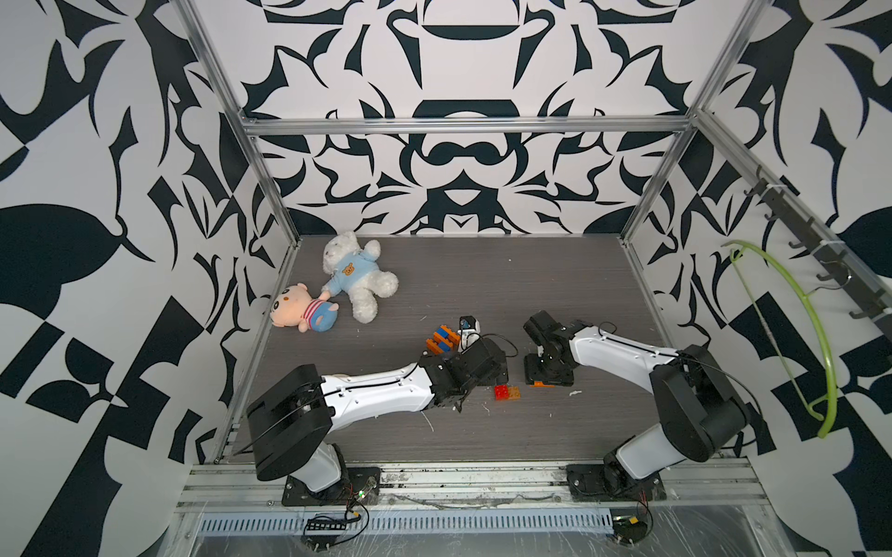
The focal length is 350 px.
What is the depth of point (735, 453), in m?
0.82
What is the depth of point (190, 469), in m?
0.77
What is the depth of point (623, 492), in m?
0.68
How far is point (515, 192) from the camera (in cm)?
113.7
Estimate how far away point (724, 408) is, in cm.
46.7
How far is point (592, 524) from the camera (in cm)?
71.7
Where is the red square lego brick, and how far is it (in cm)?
(501, 391), 85.7 cm
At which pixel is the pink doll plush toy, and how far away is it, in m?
(294, 306), 0.947 m
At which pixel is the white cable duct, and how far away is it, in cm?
(291, 522), 71.3 cm
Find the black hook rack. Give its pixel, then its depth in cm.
(872, 304), 51.5 cm
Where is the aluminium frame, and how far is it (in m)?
(727, 483), 0.773 m
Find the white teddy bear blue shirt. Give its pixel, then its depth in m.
(353, 268), 1.024 m
